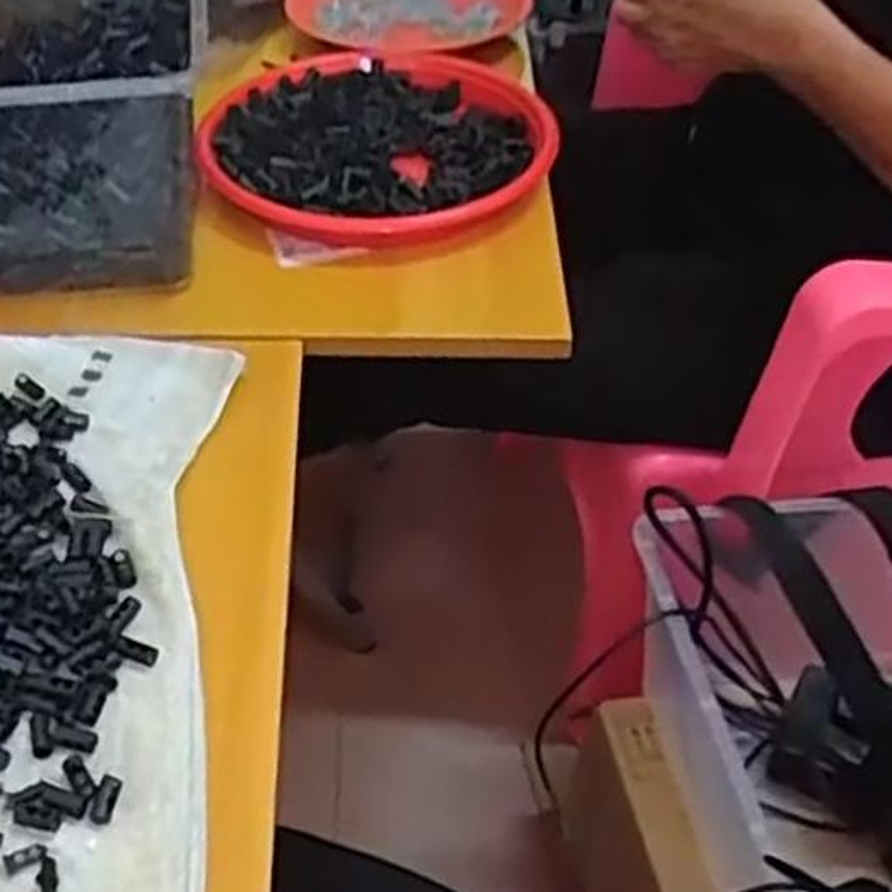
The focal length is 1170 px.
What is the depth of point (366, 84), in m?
0.807
